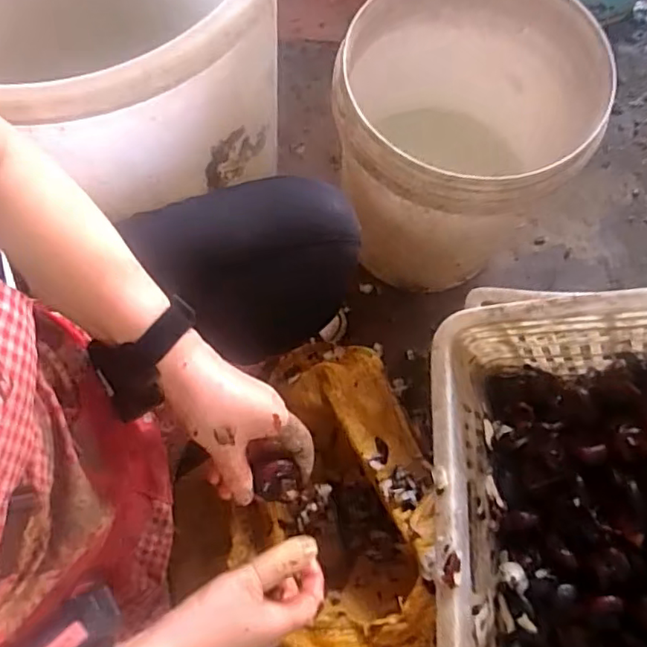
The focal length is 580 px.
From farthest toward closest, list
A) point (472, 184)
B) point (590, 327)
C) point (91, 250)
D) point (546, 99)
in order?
point (546, 99) > point (472, 184) > point (590, 327) > point (91, 250)

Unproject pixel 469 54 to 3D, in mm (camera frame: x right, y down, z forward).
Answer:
(202, -374, 809)

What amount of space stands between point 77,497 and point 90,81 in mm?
333

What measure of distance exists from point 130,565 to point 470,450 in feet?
1.008

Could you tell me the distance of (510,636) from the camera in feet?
1.766

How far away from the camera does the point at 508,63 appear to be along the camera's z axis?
0.799 metres

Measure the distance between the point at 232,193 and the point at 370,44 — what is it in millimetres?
346

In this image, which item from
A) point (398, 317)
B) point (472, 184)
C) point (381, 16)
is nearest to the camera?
point (472, 184)

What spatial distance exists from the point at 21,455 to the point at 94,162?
14.92 inches

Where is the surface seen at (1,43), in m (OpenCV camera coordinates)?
(-0.470, -0.408, 0.827)

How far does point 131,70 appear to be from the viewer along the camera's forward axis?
1.574ft

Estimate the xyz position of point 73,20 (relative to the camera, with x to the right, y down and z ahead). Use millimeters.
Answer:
(-382, -462, 868)

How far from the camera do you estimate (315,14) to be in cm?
114.7

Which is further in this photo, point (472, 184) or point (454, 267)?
point (454, 267)

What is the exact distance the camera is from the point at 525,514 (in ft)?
1.877

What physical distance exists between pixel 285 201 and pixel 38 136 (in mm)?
245

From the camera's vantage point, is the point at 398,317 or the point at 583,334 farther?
the point at 398,317

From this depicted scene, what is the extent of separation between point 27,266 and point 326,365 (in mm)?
389

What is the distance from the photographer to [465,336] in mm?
507

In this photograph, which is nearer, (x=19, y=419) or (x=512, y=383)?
(x=19, y=419)

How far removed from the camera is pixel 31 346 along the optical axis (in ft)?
1.019

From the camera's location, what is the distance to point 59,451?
0.399 m

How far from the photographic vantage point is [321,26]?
113.7cm
